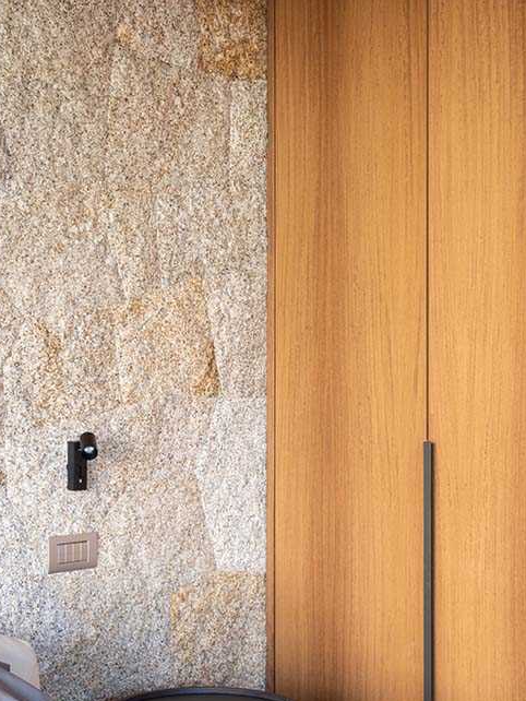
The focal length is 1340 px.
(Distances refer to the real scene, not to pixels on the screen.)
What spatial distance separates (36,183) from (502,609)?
135 centimetres

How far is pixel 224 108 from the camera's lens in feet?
10.8

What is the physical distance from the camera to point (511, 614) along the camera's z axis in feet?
9.38

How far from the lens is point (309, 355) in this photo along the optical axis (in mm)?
3279

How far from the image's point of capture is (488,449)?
114 inches

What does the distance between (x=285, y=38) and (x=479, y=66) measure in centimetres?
62

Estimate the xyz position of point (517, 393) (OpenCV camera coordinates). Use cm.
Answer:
(54, 9, 284)

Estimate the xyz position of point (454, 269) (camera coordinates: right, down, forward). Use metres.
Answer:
(0.42, -0.18, 2.95)

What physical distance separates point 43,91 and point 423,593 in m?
1.39

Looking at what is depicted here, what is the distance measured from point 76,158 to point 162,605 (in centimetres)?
105

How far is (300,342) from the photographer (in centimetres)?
330

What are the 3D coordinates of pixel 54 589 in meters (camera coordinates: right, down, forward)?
(-0.45, 0.52, 2.95)

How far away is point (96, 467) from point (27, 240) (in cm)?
54

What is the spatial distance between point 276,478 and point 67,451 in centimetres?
62

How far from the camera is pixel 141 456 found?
3.12 meters

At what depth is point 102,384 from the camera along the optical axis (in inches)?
119

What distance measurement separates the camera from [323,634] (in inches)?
129

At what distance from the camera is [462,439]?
9.67ft
